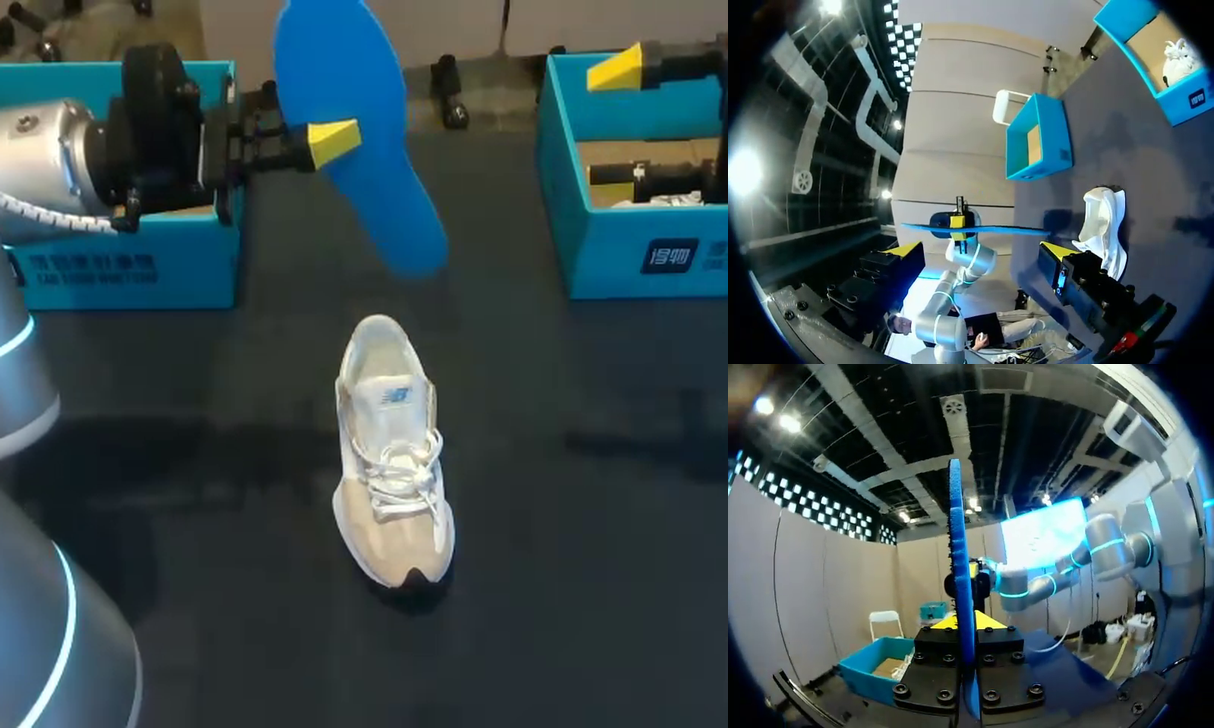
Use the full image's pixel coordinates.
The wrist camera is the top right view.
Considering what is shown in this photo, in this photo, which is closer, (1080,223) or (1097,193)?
(1097,193)

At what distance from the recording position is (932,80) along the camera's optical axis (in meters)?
1.669

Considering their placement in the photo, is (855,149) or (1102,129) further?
(855,149)

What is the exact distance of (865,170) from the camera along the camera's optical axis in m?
4.645

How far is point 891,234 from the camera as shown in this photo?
18.682ft

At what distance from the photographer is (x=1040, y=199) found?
0.747 meters

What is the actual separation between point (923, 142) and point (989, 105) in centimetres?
98.1

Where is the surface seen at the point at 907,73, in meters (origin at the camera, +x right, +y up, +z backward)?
(-2.304, 3.521, -3.640)

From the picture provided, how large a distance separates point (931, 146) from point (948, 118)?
1.415 ft

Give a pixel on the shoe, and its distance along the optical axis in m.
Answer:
[1103,220], 0.336 m

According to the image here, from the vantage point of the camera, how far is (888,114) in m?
4.887

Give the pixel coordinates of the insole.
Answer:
(971, 227)

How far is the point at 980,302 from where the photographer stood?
1892 mm

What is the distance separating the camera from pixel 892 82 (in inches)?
155.07

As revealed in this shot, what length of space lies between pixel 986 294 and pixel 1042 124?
2.294m

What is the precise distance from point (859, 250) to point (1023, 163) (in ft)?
20.437

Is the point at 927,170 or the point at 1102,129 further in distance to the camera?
the point at 927,170

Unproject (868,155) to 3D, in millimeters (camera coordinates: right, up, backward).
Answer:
(-4089, 1132, -4615)

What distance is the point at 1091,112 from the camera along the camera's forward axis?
404mm
